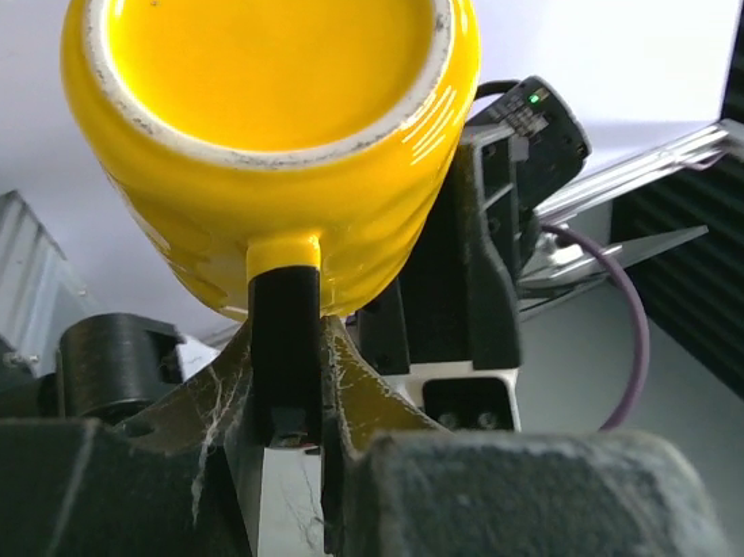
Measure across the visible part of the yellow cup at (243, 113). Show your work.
Real size ≈ 7.0 cm
Endpoints: (73, 113), (465, 113)
Size in pixels = 465 - 73 = 392 px
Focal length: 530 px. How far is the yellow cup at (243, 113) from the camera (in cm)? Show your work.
Distance = focal length × real size / size in pixels = 530 × 7.0 / 392 = 9.5 cm
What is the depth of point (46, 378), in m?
0.356
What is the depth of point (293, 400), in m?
0.102
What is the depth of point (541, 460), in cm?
3.2
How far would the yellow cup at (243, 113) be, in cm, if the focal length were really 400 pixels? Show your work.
Distance = focal length × real size / size in pixels = 400 × 7.0 / 392 = 7.1 cm
